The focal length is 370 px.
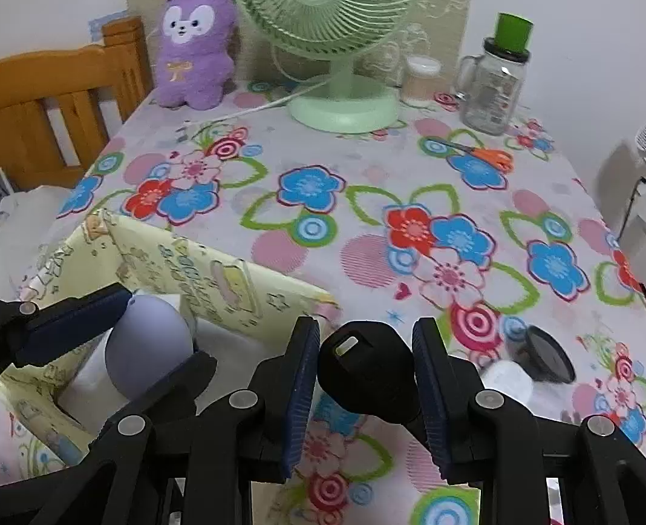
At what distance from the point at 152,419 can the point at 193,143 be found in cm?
45.2

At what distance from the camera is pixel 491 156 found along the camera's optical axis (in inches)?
18.72

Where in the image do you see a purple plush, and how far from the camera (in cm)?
(196,42), 46.4 cm

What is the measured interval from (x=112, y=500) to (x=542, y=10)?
75.3 centimetres

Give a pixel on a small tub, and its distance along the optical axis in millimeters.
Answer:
(421, 81), 524 millimeters

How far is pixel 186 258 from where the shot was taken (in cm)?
23.7

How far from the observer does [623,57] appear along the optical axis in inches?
18.69

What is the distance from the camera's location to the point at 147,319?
0.138 metres

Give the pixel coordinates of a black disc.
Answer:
[550, 356]

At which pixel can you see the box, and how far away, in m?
(224,269), 0.228 m

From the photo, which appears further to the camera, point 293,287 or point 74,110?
point 74,110

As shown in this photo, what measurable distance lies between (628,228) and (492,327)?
94.8cm

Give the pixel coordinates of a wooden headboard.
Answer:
(24,105)

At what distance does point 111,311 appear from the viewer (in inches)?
5.23

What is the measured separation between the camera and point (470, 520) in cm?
20.4

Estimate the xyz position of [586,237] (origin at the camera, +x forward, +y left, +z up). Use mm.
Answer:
(379, -326, 27)

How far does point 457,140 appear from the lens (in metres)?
0.498

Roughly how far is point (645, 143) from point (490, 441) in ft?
2.575

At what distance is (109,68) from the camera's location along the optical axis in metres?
0.534

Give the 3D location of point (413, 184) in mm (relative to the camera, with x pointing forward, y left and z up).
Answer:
(429, -107, 93)

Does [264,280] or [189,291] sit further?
[189,291]

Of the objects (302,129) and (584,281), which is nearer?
(584,281)

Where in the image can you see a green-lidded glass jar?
(493, 87)
